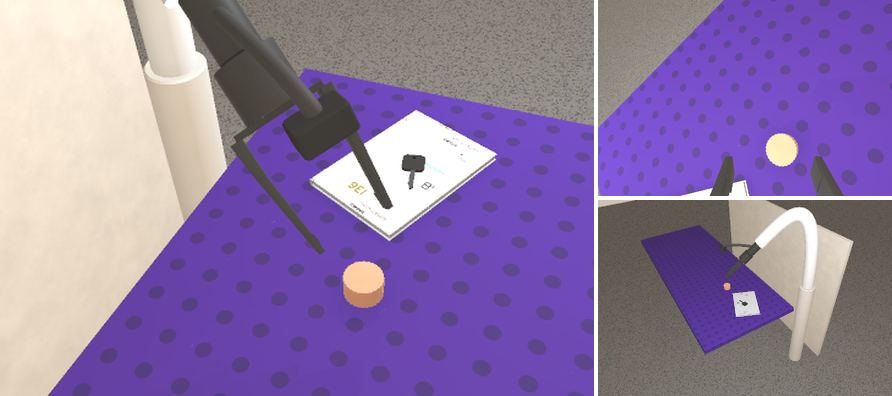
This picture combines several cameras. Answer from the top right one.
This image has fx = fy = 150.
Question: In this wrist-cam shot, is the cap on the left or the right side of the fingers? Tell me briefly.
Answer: Going by the photo, right.

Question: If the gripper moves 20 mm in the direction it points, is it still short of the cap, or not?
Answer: Yep.

